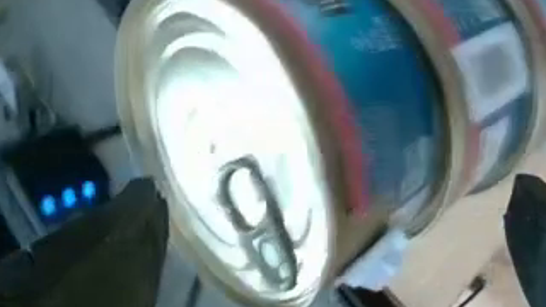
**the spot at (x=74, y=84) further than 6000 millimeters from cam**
no

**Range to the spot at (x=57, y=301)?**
about 66 millimeters

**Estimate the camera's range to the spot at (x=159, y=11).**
about 123 millimeters

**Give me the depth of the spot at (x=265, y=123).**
about 111 millimeters

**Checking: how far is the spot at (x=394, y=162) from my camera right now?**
about 114 millimeters

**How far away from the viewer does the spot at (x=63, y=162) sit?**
about 3298 millimeters

